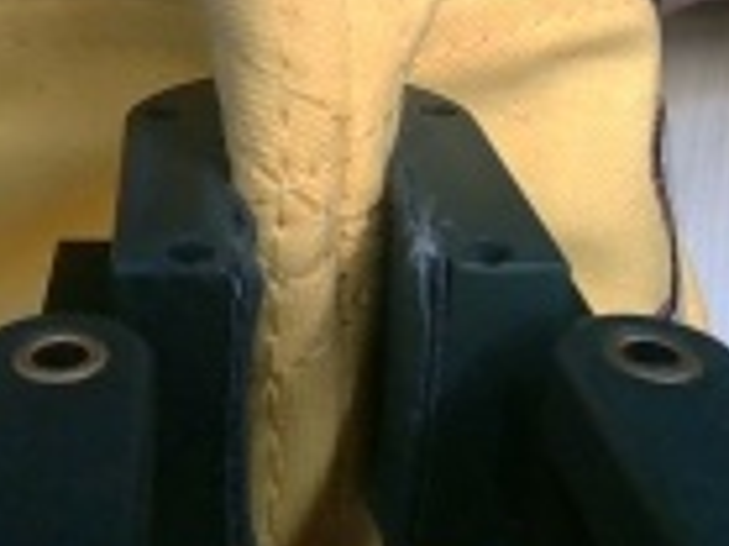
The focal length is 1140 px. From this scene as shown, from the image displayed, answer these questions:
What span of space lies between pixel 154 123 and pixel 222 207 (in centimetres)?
1.9

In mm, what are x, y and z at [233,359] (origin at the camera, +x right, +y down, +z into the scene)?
(-9, 6, 81)

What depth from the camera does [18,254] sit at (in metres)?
0.15

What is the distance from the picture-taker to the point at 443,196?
9.1 cm

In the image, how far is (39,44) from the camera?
0.13m

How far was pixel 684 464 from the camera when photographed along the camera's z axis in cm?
6.8

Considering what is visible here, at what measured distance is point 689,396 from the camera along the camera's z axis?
74mm

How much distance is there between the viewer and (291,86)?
3.53 inches

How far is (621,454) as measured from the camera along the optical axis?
0.07 m

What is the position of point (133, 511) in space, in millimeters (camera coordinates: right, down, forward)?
(-12, 13, 61)

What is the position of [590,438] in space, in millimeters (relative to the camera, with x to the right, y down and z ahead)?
(13, 10, 72)

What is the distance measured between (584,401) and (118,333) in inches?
1.17

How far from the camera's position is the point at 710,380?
0.250 ft

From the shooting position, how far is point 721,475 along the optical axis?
0.07 metres

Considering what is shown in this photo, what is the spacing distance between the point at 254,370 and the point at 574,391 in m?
0.02

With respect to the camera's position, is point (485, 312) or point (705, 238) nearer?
point (485, 312)

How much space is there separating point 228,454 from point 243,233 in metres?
0.02

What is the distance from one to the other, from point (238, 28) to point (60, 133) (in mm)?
57

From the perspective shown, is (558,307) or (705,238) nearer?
(558,307)
